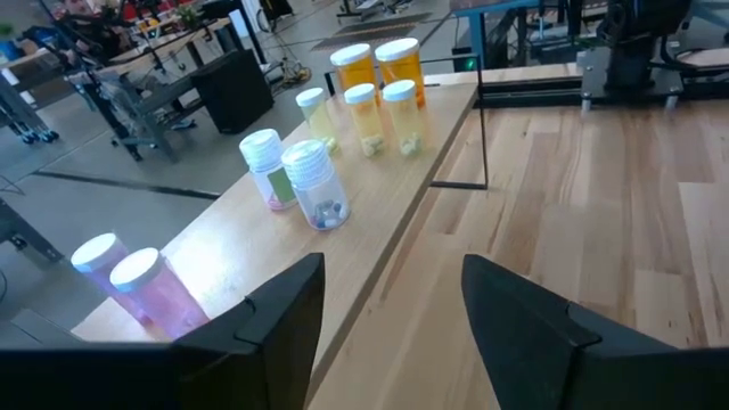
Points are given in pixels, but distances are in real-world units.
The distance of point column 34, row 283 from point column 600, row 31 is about 2845 mm.
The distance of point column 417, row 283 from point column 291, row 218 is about 171 mm.
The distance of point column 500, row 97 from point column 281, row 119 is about 2696 mm.
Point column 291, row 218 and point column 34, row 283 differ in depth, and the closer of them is point column 291, row 218.
